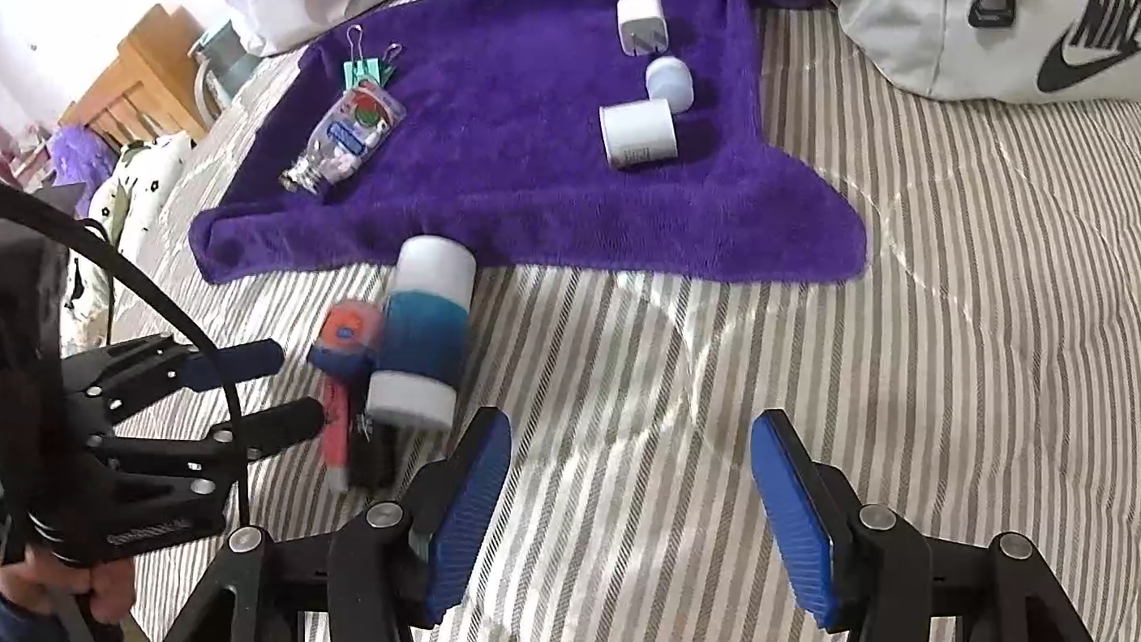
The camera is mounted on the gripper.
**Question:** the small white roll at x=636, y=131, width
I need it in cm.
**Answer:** 3.1

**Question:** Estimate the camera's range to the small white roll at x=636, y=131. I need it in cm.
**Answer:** 21.0

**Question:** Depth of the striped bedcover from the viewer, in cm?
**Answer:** 16.1

